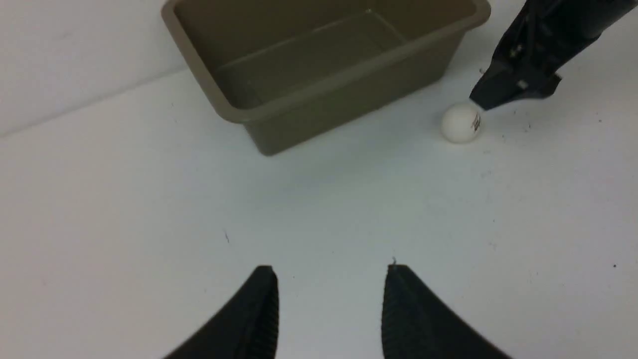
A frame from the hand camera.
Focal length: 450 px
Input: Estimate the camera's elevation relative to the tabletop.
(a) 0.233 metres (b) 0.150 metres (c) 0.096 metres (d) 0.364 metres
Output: (d)
